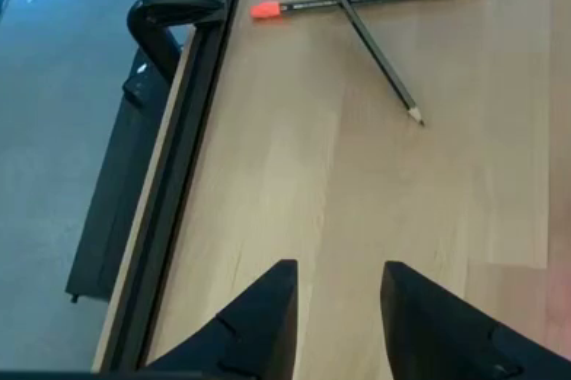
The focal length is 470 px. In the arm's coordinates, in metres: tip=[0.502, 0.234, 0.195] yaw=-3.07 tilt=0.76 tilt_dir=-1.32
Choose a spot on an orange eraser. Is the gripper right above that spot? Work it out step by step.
Orange eraser: at (267, 10)
Going straight down, the gripper lands at: (369, 355)
Error right in the picture ≈ -0.065 m
Error up in the picture ≈ 0.261 m
Picture right, in the arm's axes = (cos(yaw), sin(yaw)) = (cos(-3.07), sin(-3.07)) = (-0.997, -0.072)
Picture up, in the arm's axes = (-sin(yaw), cos(yaw)) = (0.072, -0.997)
Move = error right * picture right + error up * picture up = -0.065 * (-0.997, -0.072) + 0.261 * (0.072, -0.997) = (0.084, -0.256) m
New position = tip + move = (0.502, 0.234) + (0.084, -0.256) = (0.586, -0.022) m
Distance to move = sqrt(0.084^2 + (-0.256)^2) = 0.269 m
Lined up (within 0.02 m)? 0.269 >= 0.02, so no
